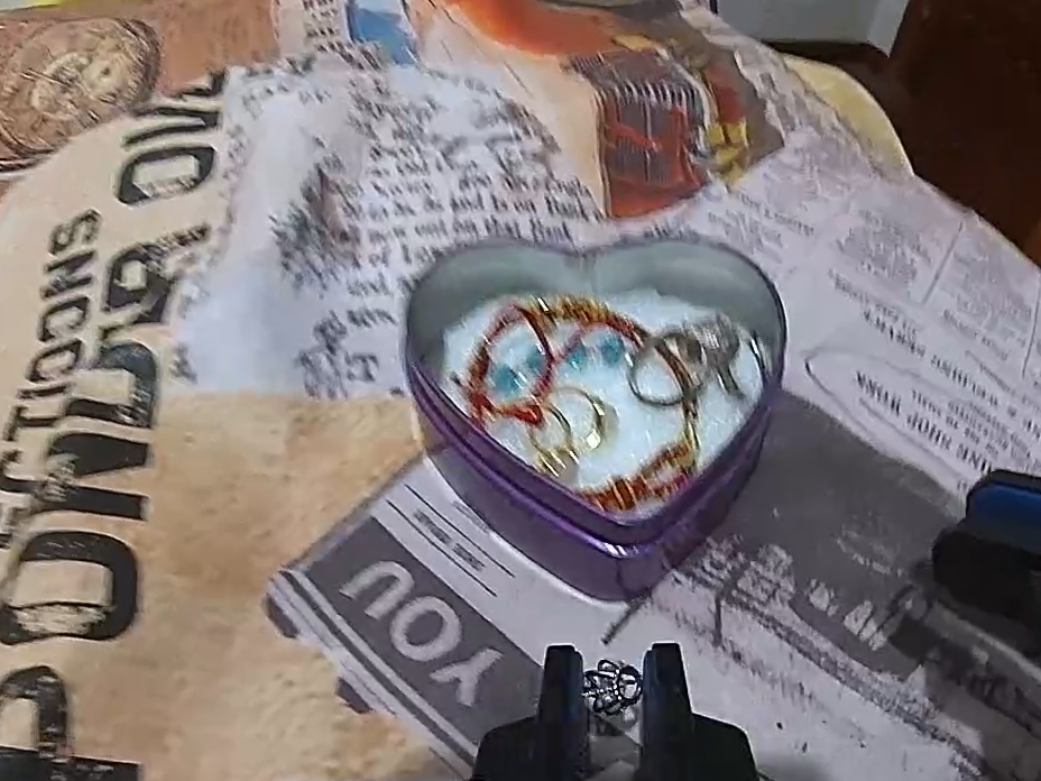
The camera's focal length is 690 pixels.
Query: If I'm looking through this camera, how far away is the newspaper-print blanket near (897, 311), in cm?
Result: 22.2
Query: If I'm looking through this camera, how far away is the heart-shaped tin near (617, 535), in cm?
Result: 14.0
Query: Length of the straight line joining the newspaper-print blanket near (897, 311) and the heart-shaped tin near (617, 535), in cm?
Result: 14.7
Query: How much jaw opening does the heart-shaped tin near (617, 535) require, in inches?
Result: 3.2
